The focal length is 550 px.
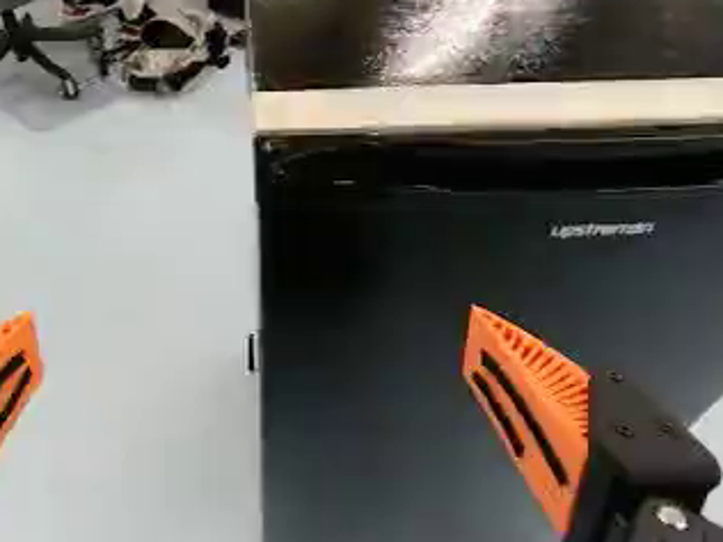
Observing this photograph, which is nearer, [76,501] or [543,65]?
[543,65]

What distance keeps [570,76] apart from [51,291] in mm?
1173

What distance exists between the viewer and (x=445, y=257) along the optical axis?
0.41 meters

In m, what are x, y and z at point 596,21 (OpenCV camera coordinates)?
(0.200, -0.216, 0.494)

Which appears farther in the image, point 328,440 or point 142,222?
point 142,222

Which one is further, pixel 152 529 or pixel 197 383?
pixel 197 383

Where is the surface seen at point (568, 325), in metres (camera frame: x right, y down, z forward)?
(0.164, 0.043, 0.493)

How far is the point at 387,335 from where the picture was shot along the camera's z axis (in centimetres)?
46.6

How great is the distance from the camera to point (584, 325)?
0.50 meters

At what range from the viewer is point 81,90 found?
1781 millimetres

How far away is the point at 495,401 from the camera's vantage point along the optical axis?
177 mm

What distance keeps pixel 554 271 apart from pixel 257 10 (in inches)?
13.02

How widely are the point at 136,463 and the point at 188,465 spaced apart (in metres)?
0.10

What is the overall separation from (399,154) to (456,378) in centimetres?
25.3

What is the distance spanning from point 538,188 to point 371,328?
6.55 inches

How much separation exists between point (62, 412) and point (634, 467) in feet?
3.60

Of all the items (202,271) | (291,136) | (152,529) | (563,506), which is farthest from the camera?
(202,271)

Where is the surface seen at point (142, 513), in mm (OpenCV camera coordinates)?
(-368, 409, 913)

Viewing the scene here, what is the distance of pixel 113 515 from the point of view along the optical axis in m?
0.90

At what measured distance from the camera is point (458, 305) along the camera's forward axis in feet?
1.48

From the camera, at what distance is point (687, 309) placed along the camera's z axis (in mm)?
503

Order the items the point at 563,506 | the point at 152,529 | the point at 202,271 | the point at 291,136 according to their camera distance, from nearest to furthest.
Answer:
the point at 563,506 < the point at 291,136 < the point at 152,529 < the point at 202,271

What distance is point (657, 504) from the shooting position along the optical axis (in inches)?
5.05
